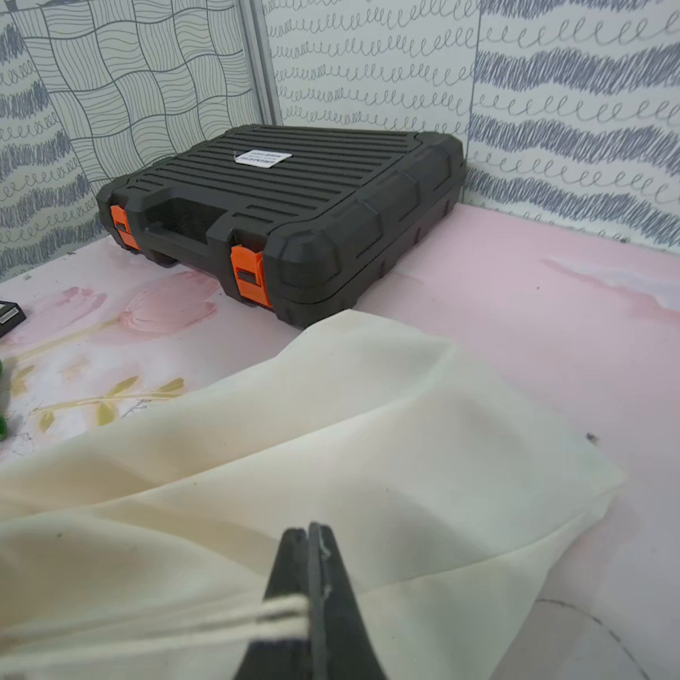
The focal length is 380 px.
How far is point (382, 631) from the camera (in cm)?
13.5
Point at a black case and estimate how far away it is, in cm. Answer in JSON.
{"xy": [317, 220], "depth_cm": 30.4}
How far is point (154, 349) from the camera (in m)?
0.347
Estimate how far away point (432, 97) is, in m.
0.466
